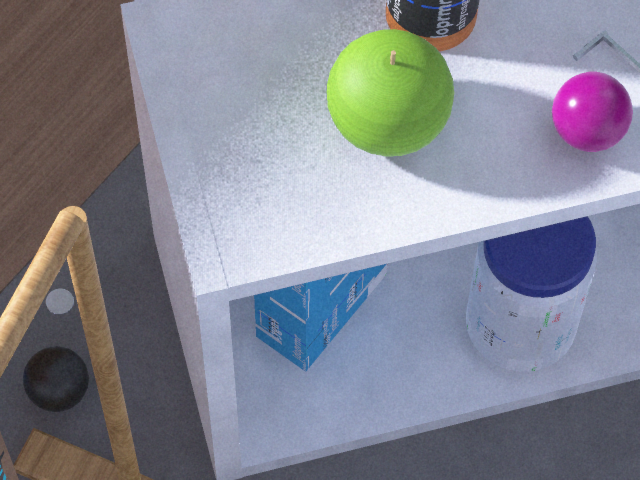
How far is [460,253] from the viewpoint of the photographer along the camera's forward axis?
55.20 inches

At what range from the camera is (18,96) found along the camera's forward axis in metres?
1.81

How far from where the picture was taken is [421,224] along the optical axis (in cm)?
110.1

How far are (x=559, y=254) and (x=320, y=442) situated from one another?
0.21 metres

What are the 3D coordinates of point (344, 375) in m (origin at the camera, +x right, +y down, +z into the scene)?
(0.016, 0.089, 1.362)

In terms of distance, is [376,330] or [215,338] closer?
[215,338]

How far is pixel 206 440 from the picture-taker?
1355mm

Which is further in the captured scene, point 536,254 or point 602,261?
point 602,261

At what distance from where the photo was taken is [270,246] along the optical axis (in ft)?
3.59

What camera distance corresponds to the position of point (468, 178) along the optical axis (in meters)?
1.11

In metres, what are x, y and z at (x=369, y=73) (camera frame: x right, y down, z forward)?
(0.026, -0.086, 1.071)

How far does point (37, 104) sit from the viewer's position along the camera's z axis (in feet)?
6.06

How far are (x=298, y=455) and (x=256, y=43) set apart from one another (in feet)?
1.03

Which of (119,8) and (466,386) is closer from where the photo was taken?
(466,386)

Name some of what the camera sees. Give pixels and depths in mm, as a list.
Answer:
- jar (531, 293): 1256 mm
- ball (55, 379): 1333 mm

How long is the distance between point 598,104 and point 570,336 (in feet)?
0.94

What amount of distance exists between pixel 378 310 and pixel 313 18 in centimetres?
28.7

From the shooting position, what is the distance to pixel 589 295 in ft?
4.56
